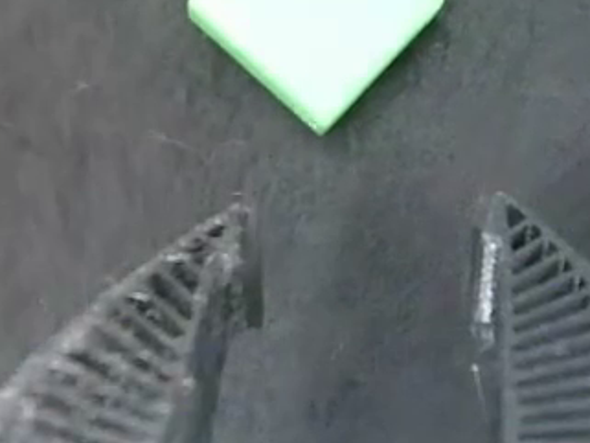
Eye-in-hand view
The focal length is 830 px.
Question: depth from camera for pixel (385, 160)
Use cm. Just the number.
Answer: 16.2

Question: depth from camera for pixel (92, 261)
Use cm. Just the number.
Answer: 15.7

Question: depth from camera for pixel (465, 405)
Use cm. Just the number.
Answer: 16.0

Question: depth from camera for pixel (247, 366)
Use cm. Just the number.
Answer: 15.7

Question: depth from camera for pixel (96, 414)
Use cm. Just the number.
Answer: 9.3

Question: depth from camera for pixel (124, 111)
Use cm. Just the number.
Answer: 15.9

